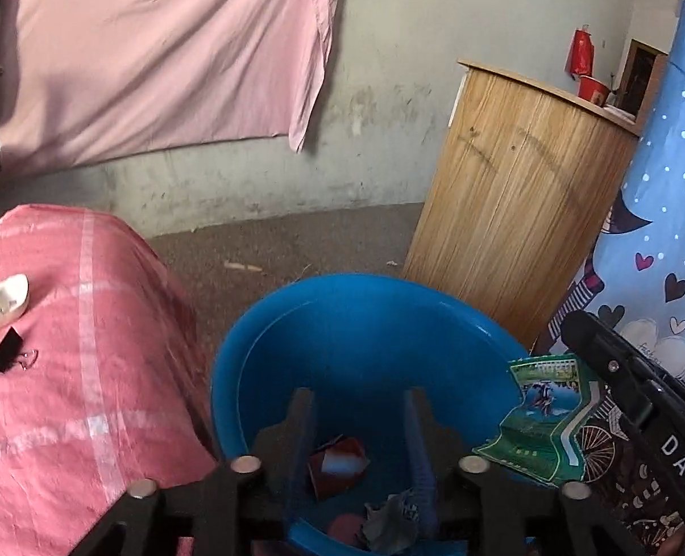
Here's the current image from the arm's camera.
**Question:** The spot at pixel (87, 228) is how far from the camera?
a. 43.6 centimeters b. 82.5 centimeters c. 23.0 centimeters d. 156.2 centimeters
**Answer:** c

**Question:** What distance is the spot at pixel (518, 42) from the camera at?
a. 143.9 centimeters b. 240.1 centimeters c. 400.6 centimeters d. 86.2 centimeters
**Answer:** a

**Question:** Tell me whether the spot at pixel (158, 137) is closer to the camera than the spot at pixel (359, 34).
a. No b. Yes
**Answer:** b

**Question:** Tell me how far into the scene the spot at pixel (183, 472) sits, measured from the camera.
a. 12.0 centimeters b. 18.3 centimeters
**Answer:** a

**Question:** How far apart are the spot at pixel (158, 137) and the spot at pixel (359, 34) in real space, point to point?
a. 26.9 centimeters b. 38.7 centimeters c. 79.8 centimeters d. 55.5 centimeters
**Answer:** c

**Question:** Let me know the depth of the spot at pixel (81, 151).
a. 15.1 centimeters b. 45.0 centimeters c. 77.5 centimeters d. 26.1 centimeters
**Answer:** c

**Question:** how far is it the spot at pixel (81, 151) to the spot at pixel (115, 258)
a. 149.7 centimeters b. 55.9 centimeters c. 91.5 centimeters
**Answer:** c

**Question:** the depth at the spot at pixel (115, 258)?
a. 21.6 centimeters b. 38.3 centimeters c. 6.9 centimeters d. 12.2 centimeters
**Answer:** a

